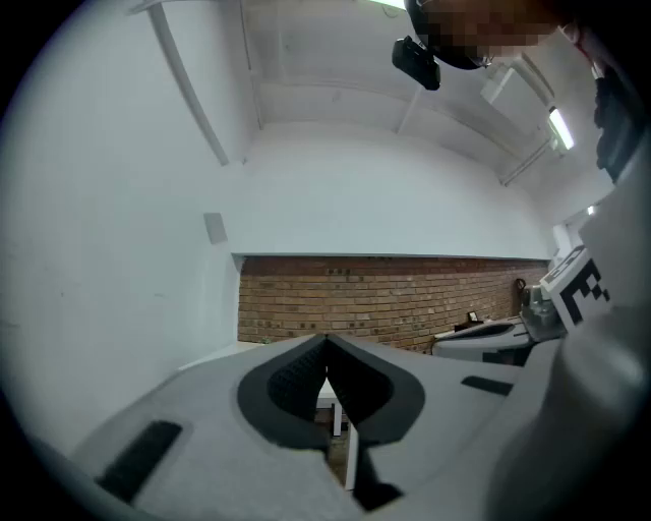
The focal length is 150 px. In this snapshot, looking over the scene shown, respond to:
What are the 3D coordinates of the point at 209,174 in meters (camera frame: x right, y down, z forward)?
(-0.842, -0.610, 0.881)

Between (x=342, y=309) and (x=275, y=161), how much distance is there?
145.4 cm

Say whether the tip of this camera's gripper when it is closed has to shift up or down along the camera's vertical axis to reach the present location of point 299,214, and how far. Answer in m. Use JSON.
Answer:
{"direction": "up", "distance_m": 0.388}

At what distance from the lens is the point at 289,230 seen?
109.4 cm

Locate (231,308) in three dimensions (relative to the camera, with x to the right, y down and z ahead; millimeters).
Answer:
(-670, 366, 977)

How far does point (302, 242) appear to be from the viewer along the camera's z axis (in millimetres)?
1075

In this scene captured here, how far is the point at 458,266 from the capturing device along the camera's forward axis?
1267mm

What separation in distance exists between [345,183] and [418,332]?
4.577ft

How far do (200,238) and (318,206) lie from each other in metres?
0.885

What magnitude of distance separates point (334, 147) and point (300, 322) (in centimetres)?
167.7

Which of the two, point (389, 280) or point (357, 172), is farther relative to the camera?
point (357, 172)

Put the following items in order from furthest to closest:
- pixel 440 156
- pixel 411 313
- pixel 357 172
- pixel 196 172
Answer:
pixel 440 156, pixel 357 172, pixel 411 313, pixel 196 172

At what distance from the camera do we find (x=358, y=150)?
1.402 metres

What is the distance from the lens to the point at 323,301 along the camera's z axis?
1.115 m

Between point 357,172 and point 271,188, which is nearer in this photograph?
point 271,188

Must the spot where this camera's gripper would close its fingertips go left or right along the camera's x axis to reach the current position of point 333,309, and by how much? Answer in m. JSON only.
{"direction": "right", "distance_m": 0.054}

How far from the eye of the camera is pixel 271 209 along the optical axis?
113.4cm

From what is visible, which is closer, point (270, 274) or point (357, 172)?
point (270, 274)

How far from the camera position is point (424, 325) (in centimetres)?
108.9

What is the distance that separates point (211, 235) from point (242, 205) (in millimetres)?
358

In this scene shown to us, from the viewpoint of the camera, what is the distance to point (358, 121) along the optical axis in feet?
5.124

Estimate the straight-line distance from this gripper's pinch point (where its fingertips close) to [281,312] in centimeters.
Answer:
107.5

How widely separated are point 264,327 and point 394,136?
2506mm

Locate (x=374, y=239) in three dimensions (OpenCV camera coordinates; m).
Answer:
(0.376, -0.139, 1.117)

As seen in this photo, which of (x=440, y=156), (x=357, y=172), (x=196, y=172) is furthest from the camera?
(x=440, y=156)

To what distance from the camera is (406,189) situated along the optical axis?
1.286m

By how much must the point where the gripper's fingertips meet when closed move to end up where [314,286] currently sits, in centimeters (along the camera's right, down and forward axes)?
(-8.3, 16.2, 103.5)
